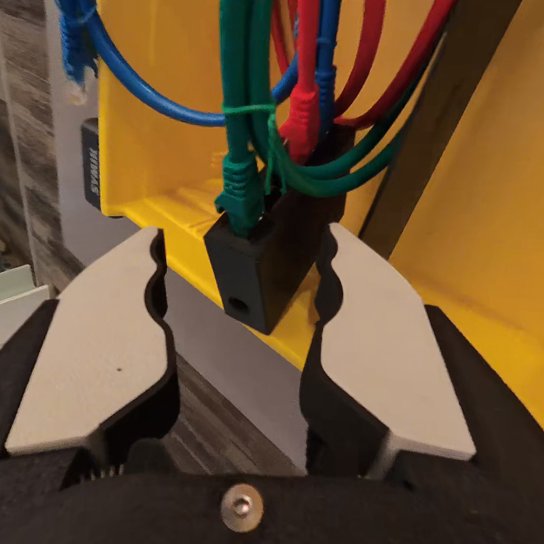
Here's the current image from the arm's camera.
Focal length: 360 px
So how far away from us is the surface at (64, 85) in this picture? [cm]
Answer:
38 centimetres
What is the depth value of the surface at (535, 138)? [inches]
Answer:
6 inches
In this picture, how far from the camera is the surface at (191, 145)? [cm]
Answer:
23 centimetres
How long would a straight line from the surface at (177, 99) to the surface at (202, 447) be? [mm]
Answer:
2204 millimetres
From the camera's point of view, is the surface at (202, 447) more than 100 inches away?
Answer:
no
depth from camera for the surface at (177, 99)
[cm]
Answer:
20 centimetres
